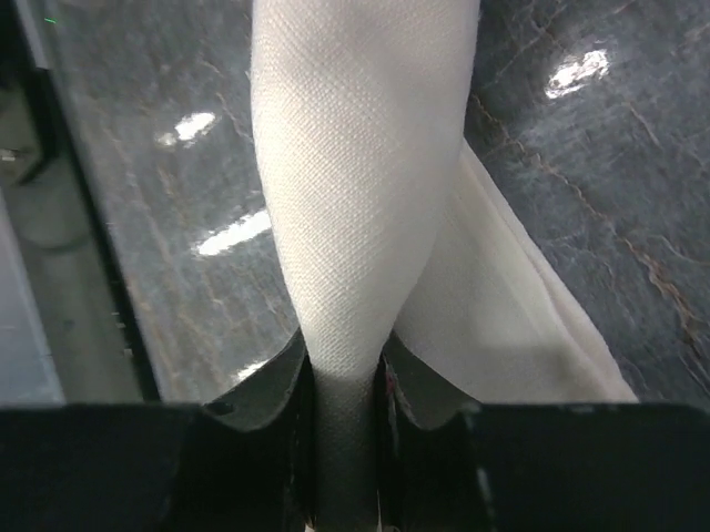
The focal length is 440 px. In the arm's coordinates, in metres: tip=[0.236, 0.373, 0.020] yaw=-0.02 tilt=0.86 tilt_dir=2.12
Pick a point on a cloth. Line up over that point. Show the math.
Cloth: pixel (393, 222)
Going straight down, the gripper lands at: (361, 320)
Offset right in the picture: about 0.034 m
Offset up in the picture: about 0.039 m
Picture right, in the arm's axes = (cos(yaw), sin(yaw)) = (cos(-0.02), sin(-0.02)) = (1.000, -0.020)
Picture up, in the arm's axes = (-sin(yaw), cos(yaw)) = (0.020, 1.000)
Move = offset right * picture right + offset up * picture up = 0.034 * (1.000, -0.020) + 0.039 * (0.020, 1.000) = (0.035, 0.038) m
Goal = tip + move = (0.236, 0.373) + (0.035, 0.038) = (0.271, 0.411) m
Length of the move = sqrt(0.035^2 + 0.038^2) = 0.052 m
Already lined up (within 0.02 m)? 0.052 >= 0.02, so no
